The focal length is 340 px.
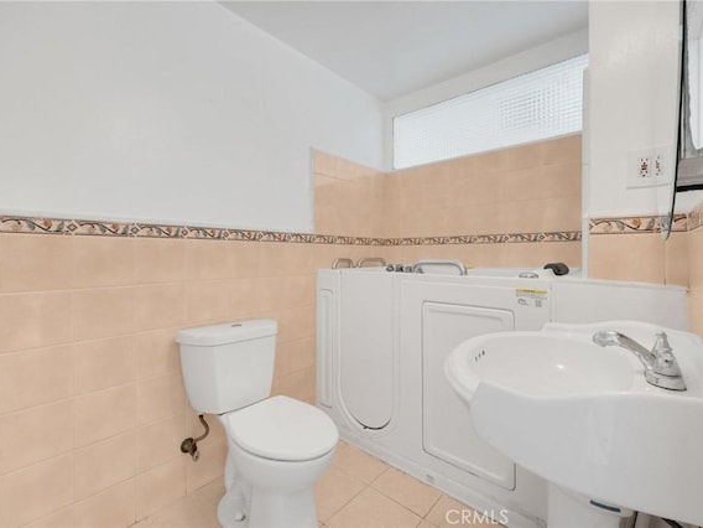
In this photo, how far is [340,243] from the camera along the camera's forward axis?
2246mm

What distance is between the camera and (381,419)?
5.68 feet

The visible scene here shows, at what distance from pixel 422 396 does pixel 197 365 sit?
0.98 meters

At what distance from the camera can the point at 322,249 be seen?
6.91ft

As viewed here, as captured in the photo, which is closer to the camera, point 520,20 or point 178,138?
point 178,138

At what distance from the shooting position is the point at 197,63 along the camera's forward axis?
1.53 metres

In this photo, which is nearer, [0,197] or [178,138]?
[0,197]

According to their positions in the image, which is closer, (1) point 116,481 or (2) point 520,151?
(1) point 116,481

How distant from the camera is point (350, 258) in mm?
2328

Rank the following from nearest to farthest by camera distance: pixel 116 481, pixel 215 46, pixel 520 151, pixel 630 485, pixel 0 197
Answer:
pixel 630 485 < pixel 0 197 < pixel 116 481 < pixel 215 46 < pixel 520 151

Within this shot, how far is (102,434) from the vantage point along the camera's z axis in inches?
48.8

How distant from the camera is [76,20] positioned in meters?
1.19

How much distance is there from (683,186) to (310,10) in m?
1.70

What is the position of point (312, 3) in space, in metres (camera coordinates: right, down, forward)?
(-0.19, -1.24, 1.63)

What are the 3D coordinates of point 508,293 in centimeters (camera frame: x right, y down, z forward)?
(60, 11, 131)

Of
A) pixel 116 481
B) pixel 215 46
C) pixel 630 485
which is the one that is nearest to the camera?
pixel 630 485

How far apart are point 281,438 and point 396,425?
0.73 meters

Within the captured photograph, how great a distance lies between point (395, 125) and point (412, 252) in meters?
1.00

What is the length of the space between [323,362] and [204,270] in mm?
865

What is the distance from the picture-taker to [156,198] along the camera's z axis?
1399 millimetres

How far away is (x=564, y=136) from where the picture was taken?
1.88 metres

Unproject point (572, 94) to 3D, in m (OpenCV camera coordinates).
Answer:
(1.22, -0.94, 1.90)

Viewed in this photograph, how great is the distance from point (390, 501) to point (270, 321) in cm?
92
